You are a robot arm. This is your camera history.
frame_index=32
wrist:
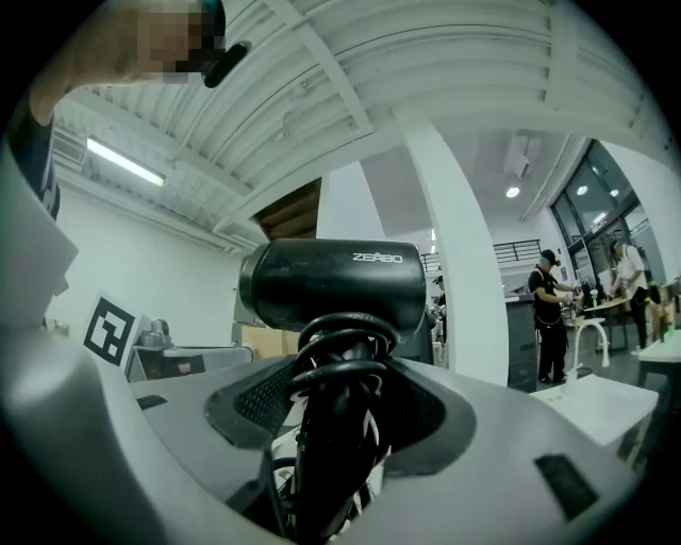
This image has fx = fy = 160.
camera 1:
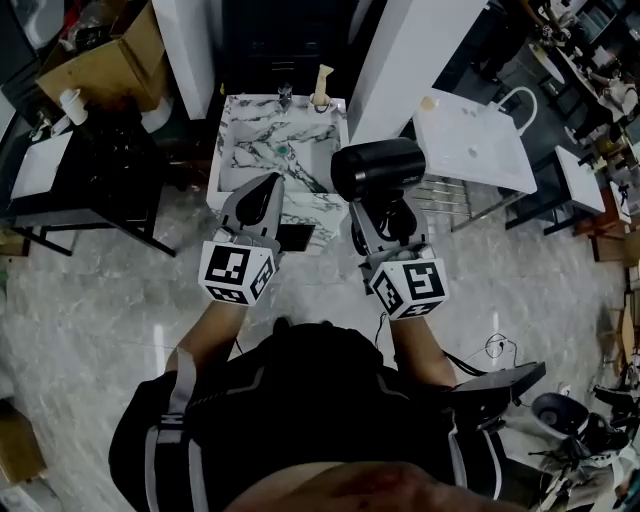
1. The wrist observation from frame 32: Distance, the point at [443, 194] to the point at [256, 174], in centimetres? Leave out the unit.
194.5
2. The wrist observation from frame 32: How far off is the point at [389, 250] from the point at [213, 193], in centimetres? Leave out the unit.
264.0
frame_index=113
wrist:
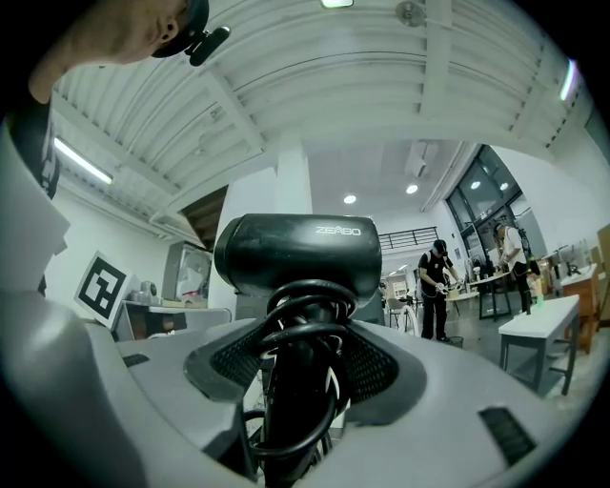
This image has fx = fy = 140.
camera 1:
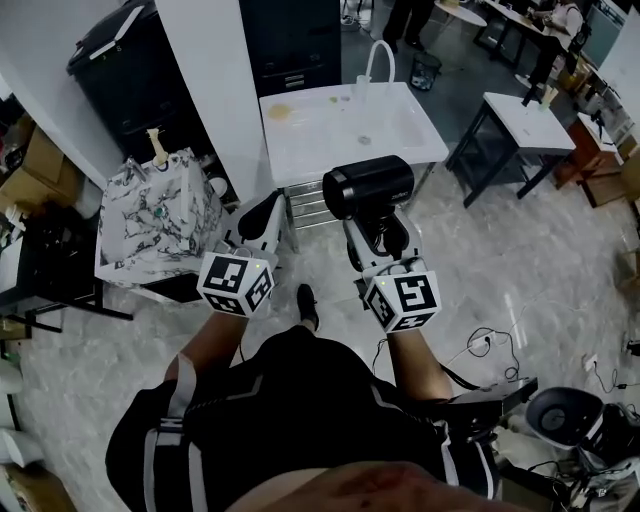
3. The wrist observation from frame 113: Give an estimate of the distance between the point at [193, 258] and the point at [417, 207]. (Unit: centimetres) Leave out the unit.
876.6
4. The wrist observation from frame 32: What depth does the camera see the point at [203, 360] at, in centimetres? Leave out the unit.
12.3
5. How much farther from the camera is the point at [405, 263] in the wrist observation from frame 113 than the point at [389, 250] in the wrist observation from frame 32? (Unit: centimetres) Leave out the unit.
586.0
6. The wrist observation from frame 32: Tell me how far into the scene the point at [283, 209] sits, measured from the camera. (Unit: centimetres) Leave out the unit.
194.0
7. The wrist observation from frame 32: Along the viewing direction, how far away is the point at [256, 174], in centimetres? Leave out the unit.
159.0
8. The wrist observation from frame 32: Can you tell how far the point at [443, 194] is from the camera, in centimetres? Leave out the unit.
63.2
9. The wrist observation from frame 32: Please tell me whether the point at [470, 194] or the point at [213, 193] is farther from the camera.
point at [213, 193]
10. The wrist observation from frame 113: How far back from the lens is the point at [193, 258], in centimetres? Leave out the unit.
172.7
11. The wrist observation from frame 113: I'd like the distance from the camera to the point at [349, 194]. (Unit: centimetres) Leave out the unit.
590.6
